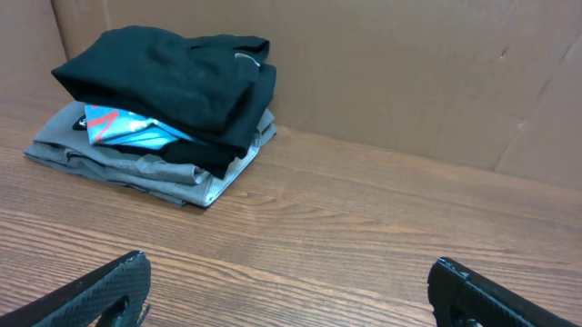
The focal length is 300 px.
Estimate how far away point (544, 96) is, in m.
0.531
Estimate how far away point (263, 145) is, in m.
0.533
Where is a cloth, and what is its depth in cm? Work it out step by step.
Location: (195, 83)
Edges: (95, 42), (266, 104)
Apparent span = sqrt((266 - 95)**2 + (104 - 42)**2) = 182 px
Physical span ~ 22.0 cm
Distance from the camera = focal length * physical span / apparent span = 300 * 22.0 / 182 = 36.3 cm
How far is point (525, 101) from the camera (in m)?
0.539
